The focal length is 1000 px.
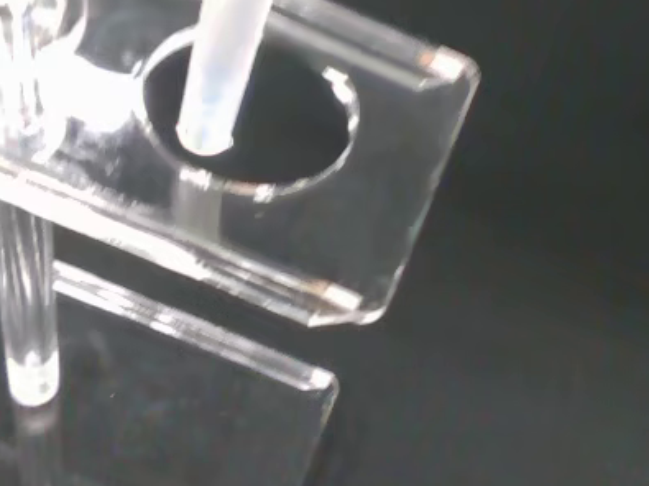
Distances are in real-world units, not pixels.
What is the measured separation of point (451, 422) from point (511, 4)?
0.253 m

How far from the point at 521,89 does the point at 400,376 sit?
0.597 ft

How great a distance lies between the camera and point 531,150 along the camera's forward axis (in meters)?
0.481

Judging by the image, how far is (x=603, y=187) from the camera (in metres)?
0.477

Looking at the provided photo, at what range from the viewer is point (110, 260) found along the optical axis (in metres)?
0.402

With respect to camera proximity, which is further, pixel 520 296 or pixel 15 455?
pixel 520 296

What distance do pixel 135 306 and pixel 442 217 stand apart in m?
0.141

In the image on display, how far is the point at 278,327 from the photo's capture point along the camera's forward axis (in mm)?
399

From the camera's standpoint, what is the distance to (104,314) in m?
0.388

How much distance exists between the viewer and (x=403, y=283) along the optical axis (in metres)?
0.423

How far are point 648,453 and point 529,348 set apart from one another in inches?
2.46

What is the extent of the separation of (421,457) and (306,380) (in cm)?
5.3

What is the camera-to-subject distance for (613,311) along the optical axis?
0.437 metres

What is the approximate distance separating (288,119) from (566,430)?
0.611 ft

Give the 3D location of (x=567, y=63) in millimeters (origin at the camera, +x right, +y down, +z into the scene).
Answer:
(128, -95, 521)

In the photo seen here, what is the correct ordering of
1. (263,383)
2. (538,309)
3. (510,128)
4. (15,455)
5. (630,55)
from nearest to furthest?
(15,455) < (263,383) < (538,309) < (510,128) < (630,55)

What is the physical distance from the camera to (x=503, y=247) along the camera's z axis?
1.459 ft

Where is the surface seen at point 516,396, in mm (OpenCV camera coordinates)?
(78, 62, 404)

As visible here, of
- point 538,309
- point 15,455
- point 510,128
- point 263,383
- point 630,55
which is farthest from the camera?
point 630,55

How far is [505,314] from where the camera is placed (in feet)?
1.394

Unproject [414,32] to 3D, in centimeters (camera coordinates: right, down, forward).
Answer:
(4.6, -10.9, 51.1)

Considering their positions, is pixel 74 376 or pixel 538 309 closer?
pixel 74 376

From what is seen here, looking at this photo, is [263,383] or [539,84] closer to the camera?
[263,383]
